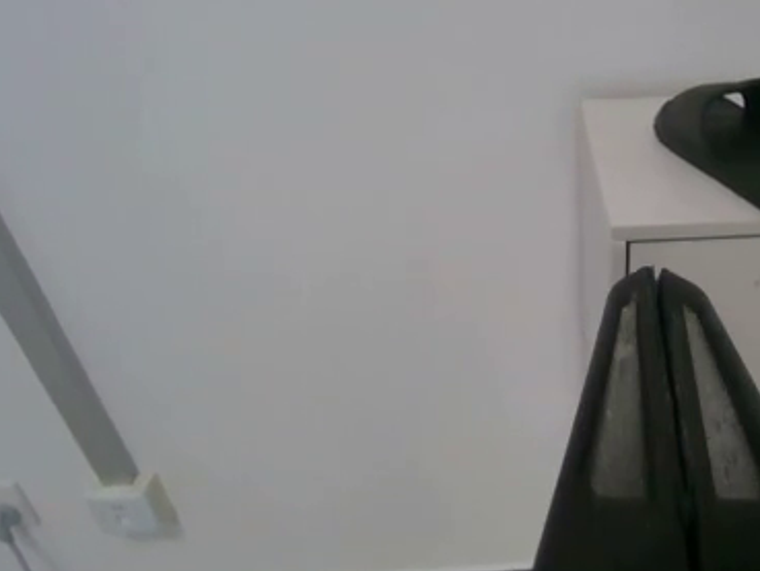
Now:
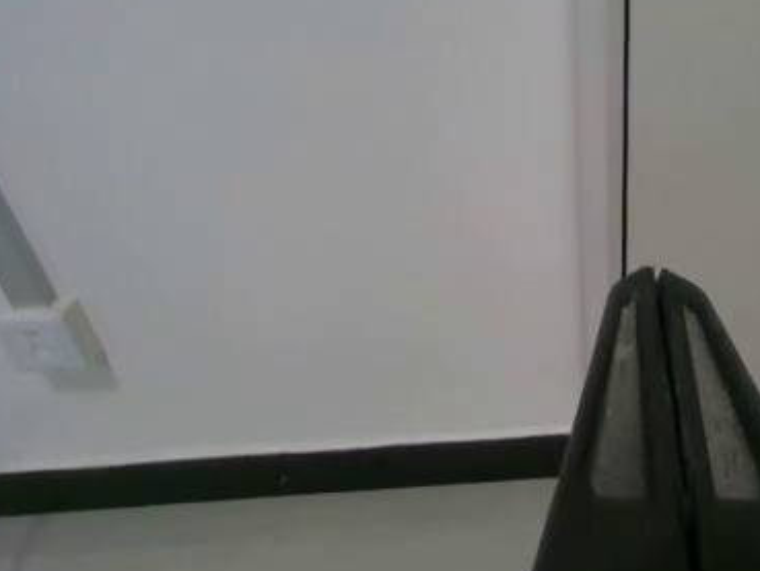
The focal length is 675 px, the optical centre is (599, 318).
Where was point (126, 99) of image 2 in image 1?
[200, 339]
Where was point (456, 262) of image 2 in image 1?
[474, 443]
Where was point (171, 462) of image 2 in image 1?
out of view
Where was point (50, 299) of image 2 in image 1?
[133, 476]
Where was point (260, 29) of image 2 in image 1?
[314, 287]
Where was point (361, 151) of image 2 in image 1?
[396, 368]
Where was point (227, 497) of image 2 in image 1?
out of view
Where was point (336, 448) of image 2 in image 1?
out of view
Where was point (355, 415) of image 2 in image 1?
[385, 552]
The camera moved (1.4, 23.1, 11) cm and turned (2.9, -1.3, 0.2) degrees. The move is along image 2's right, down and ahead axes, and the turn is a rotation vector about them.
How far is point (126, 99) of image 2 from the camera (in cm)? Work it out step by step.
Match in image 1: (200, 339)
Lens distortion: small
Corrected for the turn = (200, 339) rotated by (-2.9, 1.3, -0.2) degrees = (219, 374)
Shift in y = 374 - 99 = 275 px
Pixels from centre = 374 - 318 = 56 px
Depth = (focal length * move down - pixels from centre * move ahead) / shift = (675 * 23.1 - 56 * 11) / 275 = (15592.5 - 616) / 275 = 14976.5 / 275 = 54.5 cm
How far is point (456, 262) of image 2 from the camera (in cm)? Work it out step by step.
Match in image 1: (474, 443)
Lens distortion: small
Corrected for the turn = (474, 443) rotated by (-2.9, 1.3, -0.2) degrees = (489, 479)
Shift in y = 479 - 262 = 217 px
Pixels from centre = 479 - 318 = 161 px
Depth = (focal length * move down - pixels from centre * move ahead) / shift = (675 * 23.1 - 161 * 11) / 217 = (15592.5 - 1771) / 217 = 13821.5 / 217 = 63.7 cm
